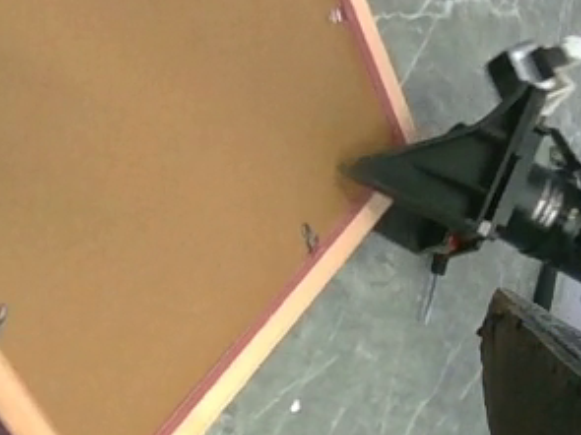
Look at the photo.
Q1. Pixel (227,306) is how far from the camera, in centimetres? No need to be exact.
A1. 47 centimetres

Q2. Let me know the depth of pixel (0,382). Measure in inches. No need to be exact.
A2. 14 inches

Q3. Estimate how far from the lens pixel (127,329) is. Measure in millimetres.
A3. 420 millimetres

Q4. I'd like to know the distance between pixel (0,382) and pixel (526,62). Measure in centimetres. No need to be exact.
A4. 40 centimetres

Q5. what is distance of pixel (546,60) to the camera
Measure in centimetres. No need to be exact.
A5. 58 centimetres

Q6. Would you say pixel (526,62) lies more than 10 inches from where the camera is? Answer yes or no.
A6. Yes

